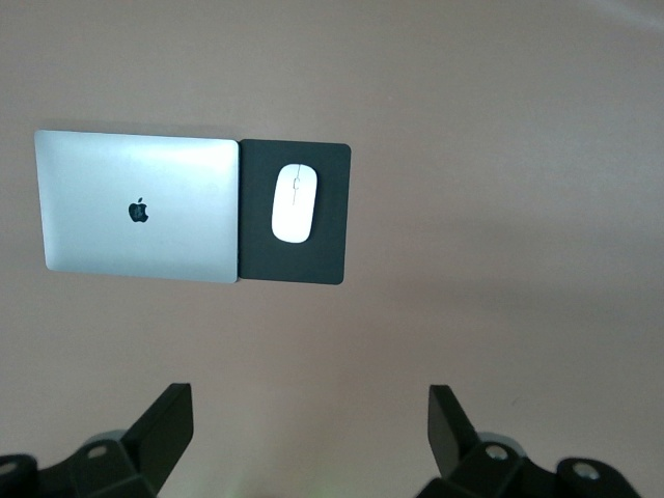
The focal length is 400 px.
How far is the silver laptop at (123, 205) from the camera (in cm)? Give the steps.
Real span: about 30.5 cm
Opposite edges: (40, 201), (238, 211)
Span in the image = sqrt((238 - 40)^2 + (211 - 201)^2) = 198 px
Depth = focal length * real span / span in the image = 400 * 30.5 / 198 = 61.6 cm
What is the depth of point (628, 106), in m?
0.55
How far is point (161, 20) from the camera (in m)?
0.55
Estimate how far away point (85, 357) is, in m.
0.66
